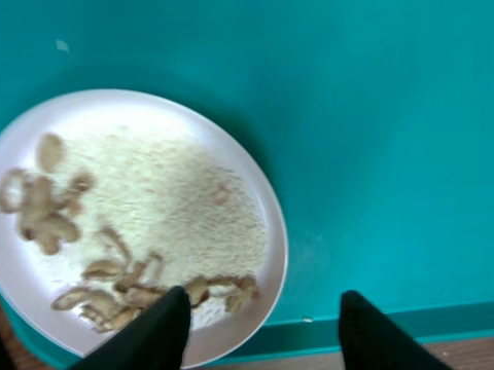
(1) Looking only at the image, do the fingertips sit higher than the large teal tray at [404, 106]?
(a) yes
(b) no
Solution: b
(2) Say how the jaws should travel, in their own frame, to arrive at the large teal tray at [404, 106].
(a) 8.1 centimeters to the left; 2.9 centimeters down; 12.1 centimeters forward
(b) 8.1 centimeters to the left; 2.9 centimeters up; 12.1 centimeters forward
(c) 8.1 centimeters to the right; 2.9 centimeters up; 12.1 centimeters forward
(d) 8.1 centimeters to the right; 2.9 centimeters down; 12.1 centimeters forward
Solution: c
